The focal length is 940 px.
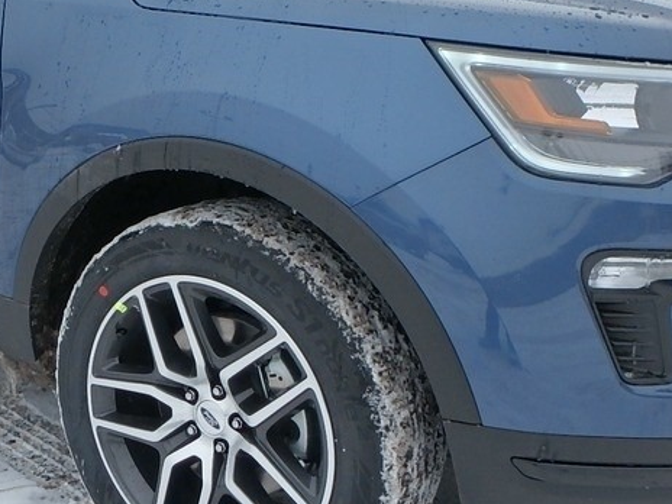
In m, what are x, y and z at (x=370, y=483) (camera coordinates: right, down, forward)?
(0.06, 0.42, 1.77)

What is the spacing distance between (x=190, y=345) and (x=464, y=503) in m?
0.61

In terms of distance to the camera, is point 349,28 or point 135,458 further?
point 135,458

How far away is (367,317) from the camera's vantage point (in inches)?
70.1

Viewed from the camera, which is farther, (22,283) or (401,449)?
(22,283)

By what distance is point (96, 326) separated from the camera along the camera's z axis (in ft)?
6.66

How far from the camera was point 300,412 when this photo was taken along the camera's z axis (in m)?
1.92

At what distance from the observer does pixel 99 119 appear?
194 centimetres

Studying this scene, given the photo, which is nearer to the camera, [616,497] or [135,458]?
[616,497]

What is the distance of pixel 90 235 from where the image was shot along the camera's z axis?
2217 mm

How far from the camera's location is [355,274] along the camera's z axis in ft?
6.03

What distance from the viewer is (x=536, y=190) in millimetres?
1589

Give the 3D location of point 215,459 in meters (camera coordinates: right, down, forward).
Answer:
(-0.25, 0.43, 1.94)

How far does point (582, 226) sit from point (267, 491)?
2.80 ft

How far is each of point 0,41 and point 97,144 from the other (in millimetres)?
380

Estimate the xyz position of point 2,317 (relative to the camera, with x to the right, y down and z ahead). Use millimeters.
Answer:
(-812, 163, 2217)

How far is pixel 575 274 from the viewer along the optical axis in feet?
5.25

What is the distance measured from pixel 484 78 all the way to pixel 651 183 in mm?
314

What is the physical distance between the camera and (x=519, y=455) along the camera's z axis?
1.70 meters

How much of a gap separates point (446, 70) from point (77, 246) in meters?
1.03

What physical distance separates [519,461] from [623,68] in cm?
69
